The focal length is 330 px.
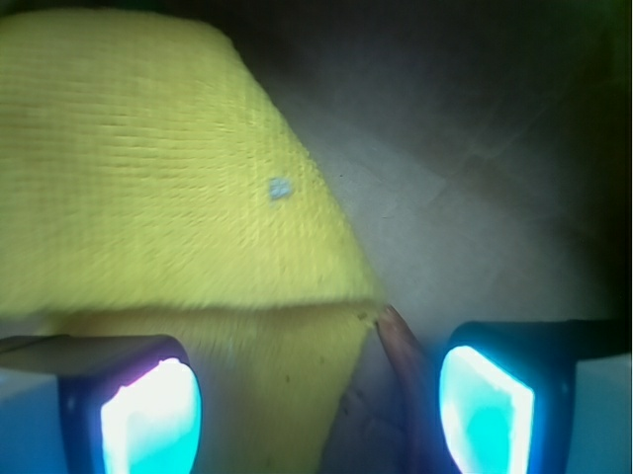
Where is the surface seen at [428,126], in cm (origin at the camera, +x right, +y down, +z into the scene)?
(3.9, -3.5, 9.7)

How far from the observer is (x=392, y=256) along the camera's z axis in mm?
98

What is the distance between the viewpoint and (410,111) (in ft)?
0.31

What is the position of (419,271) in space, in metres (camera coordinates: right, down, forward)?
(0.036, 0.009, 0.097)

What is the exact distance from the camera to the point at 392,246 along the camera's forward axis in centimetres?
9.8

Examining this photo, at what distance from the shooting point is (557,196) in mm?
99

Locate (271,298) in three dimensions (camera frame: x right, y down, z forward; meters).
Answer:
(-0.008, 0.015, 0.084)

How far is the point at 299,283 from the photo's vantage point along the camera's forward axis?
0.285 ft

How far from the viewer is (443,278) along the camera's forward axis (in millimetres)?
97

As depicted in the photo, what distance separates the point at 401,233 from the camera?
0.320ft

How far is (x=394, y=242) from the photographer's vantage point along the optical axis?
0.320 ft

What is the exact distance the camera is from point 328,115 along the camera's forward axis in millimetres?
96
